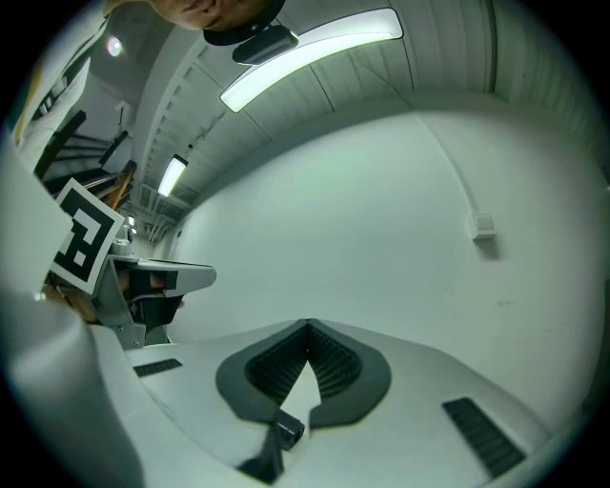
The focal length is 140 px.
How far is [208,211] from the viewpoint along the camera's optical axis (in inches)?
66.76

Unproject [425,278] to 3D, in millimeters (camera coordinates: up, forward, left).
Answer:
(-116, 395, -399)

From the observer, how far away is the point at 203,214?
1763 millimetres

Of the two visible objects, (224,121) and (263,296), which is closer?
(263,296)

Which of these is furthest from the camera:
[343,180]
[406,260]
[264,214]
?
[264,214]

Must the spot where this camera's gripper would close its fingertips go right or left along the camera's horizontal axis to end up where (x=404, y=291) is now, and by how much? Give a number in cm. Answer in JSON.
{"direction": "right", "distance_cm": 33.9}

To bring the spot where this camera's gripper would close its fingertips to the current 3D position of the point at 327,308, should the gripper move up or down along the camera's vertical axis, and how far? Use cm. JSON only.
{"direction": "down", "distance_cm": 20.0}

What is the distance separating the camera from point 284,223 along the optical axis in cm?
82.3

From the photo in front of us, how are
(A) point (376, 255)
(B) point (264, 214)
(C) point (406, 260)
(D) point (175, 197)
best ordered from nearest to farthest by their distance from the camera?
(C) point (406, 260), (A) point (376, 255), (B) point (264, 214), (D) point (175, 197)

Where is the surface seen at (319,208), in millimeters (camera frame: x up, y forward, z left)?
(185, 725, -68)

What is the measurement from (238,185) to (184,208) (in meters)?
2.186

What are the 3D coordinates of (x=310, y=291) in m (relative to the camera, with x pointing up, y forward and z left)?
(-0.202, 0.601, -0.016)

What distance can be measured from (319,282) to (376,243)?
28.0 cm

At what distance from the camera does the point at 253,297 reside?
76.0 centimetres

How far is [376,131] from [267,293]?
45.54 inches

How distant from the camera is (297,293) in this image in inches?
24.71

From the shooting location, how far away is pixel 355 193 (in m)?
0.646

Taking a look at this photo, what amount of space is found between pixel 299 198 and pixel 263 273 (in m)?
0.478

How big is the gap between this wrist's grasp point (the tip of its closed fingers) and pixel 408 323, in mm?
481

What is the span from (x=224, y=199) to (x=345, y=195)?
142.2 cm

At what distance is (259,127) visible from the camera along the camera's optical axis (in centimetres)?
125.5

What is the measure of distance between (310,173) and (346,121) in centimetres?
57.1

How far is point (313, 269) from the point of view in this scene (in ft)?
2.068

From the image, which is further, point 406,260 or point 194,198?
point 194,198

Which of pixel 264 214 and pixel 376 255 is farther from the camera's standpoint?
pixel 264 214

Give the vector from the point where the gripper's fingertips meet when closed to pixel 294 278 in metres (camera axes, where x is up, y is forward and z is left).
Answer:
(-0.109, 0.555, 0.047)

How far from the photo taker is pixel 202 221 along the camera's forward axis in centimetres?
169.1
